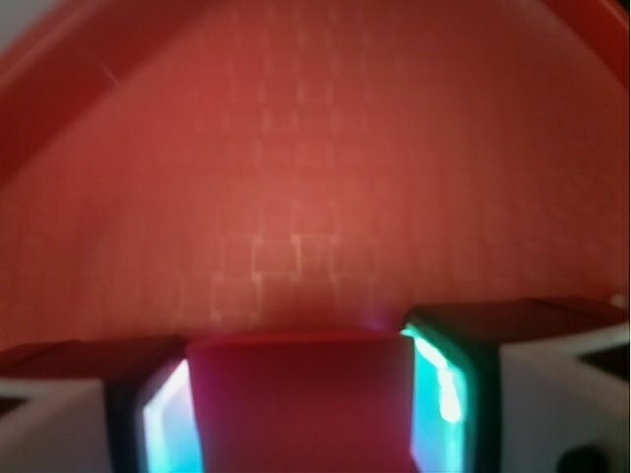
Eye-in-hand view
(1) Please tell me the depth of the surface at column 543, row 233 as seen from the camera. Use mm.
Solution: The camera sees the surface at column 543, row 233 at a depth of 80mm.
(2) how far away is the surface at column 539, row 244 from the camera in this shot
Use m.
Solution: The range from the camera to the surface at column 539, row 244 is 0.079m.
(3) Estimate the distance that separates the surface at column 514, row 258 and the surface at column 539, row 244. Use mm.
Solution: As the crow flies, the surface at column 514, row 258 to the surface at column 539, row 244 is 8mm.
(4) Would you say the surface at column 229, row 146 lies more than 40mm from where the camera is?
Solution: yep
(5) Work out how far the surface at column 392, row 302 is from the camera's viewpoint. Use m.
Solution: The surface at column 392, row 302 has a depth from the camera of 0.077m.
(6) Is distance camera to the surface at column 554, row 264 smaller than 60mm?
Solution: nope
